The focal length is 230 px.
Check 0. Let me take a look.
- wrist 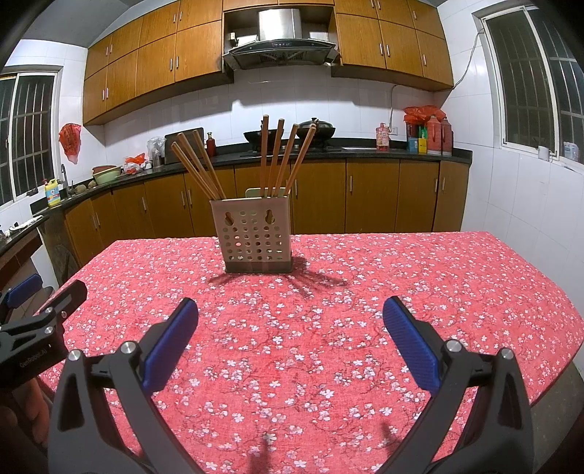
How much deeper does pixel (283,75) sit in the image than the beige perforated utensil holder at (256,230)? I'd say 125.3 cm.
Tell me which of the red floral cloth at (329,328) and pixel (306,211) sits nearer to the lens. The red floral cloth at (329,328) is closer.
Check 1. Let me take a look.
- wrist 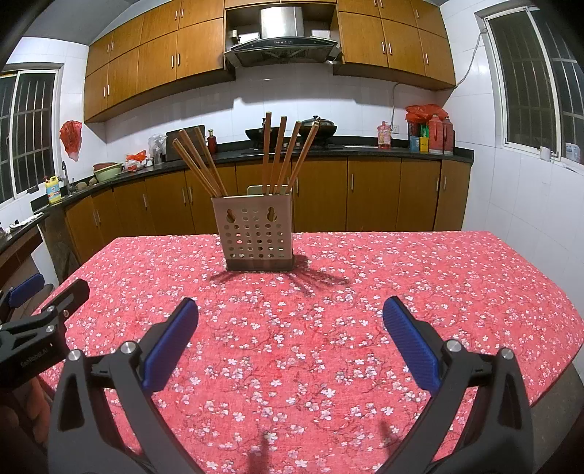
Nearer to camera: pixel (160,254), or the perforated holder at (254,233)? The perforated holder at (254,233) is closest.
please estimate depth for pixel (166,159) Its depth is about 182.2 cm.
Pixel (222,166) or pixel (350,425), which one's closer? Pretty sure it's pixel (350,425).
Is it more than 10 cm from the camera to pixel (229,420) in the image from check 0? Yes
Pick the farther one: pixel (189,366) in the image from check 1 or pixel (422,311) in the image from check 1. Pixel (422,311) in the image from check 1 sits farther back.
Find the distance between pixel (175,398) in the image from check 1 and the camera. It's 17.4 cm away.
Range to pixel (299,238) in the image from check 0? Estimated at 53.8 cm.
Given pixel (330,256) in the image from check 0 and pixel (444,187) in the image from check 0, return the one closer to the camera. Going with pixel (330,256) in the image from check 0.
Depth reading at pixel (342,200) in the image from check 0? 153.8 cm from the camera.
